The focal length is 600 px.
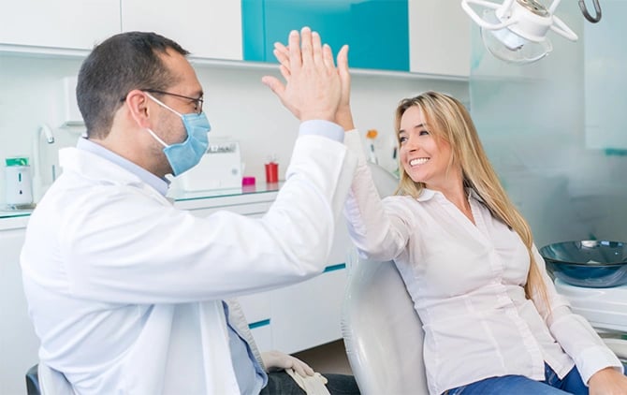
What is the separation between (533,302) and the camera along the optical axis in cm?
156

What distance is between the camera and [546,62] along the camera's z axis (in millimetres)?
2027

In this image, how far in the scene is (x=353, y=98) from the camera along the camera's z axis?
3492 millimetres

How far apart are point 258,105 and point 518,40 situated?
6.52 feet

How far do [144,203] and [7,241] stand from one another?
4.01 ft

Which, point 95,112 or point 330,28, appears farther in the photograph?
point 330,28

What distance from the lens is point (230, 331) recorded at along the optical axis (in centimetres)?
120

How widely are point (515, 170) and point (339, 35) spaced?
1336 mm

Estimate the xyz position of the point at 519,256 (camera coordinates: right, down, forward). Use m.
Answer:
(0.52, 0.15, 1.53)

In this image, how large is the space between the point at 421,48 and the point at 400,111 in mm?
1940

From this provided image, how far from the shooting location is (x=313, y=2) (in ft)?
9.51

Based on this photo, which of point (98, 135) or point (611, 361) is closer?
point (98, 135)

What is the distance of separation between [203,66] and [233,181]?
0.59 meters

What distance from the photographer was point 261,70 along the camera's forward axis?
3.02 m

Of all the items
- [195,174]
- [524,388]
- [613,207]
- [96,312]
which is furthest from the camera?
[195,174]

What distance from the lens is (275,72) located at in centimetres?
308

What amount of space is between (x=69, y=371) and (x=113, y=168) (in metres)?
0.36

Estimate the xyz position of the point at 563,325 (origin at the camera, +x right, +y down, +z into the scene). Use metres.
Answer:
(0.62, 0.31, 1.48)

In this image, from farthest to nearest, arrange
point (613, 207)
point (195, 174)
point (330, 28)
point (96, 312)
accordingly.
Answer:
1. point (330, 28)
2. point (195, 174)
3. point (613, 207)
4. point (96, 312)

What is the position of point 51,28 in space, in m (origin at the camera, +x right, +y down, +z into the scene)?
(-0.93, -0.60, 2.15)

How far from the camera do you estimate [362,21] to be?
3137 mm

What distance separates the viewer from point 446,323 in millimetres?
1402

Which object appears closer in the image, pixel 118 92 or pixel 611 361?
pixel 118 92
